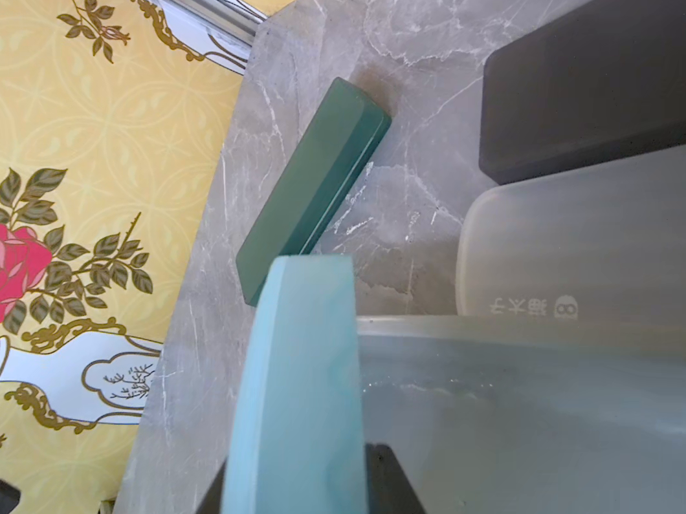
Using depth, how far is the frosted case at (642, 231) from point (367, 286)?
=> 166 millimetres.
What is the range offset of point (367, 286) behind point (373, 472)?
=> 222 millimetres.
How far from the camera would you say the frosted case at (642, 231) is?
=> 178 millimetres.
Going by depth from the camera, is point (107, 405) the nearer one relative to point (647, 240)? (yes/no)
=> No.
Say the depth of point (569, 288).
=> 196 millimetres.
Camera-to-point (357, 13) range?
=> 416 millimetres.
